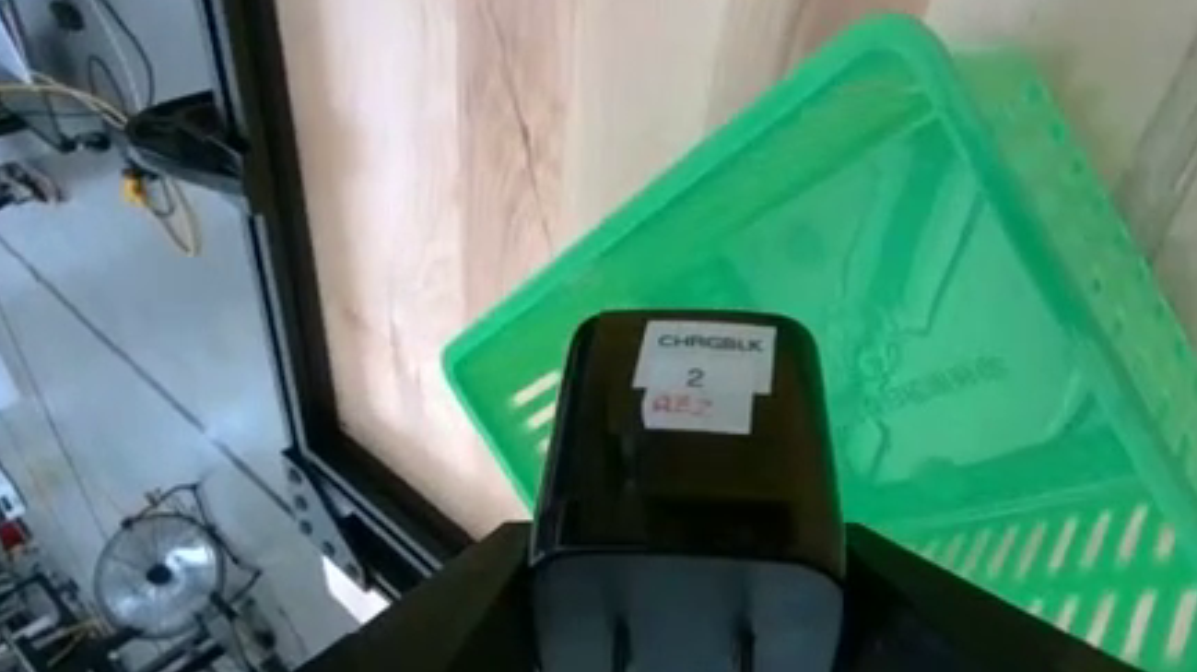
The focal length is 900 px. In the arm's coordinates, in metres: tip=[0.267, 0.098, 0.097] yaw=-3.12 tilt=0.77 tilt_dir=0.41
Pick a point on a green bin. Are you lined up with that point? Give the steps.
Green bin: pixel (932, 319)
Spot straight below the gripper: (688, 567)
Gap right in the image ≈ -0.017 m (measured in the arm's xy plane; from this camera angle, the point appears right of the landing spot)
Gap up in the image ≈ -0.020 m (measured in the arm's xy plane; from this camera angle, the point appears above the landing spot)
Image right, in the arm's axes = (cos(yaw), sin(yaw)) = (cos(-3.12), sin(-3.12)) = (-1.000, -0.022)
Image up, in the arm's axes = (-sin(yaw), cos(yaw)) = (0.022, -1.000)
Move = gap right × image right + gap up × image up = -0.017 × (-1.000, -0.022) + (-0.020) × (0.022, -1.000) = (0.017, 0.020) m
New position = tip + move = (0.267, 0.098) + (0.017, 0.020) = (0.284, 0.118) m
Distance to move = √(0.017² + 0.020²) = 0.026 m
Lined up (within 0.02 m)? 0.026 ≥ 0.02, so no
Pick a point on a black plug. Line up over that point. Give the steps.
Black plug: pixel (684, 526)
Spot straight below the gripper: (688, 567)
Gap right in the image ≈ 0.006 m
Gap up in the image ≈ 0.018 m
Image right, in the arm's axes = (cos(yaw), sin(yaw)) = (cos(-3.12), sin(-3.12)) = (-1.000, -0.022)
Image up, in the arm's axes = (-sin(yaw), cos(yaw)) = (0.022, -1.000)
Move = gap right × image right + gap up × image up = 0.006 × (-1.000, -0.022) + 0.018 × (0.022, -1.000) = (-0.006, -0.018) m
New position = tip + move = (0.267, 0.098) + (-0.006, -0.018) = (0.261, 0.080) m
Distance to move = √((-0.006)² + (-0.018)²) = 0.019 m
Lined up before moving (within 0.02 m)? 0.019 < 0.02, so yes
